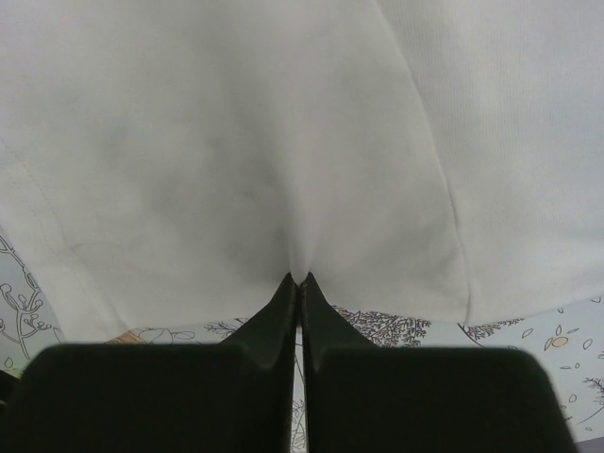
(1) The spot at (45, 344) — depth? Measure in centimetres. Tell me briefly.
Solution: Its depth is about 18.0 centimetres.
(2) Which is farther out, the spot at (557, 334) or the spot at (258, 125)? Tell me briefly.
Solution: My answer is the spot at (557, 334).
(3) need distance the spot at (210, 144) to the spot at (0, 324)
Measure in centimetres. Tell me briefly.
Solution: About 14.1 centimetres apart.
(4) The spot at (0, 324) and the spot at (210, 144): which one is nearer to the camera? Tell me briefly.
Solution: I'd say the spot at (210, 144).
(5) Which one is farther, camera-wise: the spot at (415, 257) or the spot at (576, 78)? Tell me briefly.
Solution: The spot at (415, 257) is the more distant one.
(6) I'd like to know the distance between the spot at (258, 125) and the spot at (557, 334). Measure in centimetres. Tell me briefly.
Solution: Estimated: 16.7 centimetres.
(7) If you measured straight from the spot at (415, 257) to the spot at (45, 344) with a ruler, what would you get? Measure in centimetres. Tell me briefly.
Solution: Around 17.9 centimetres.
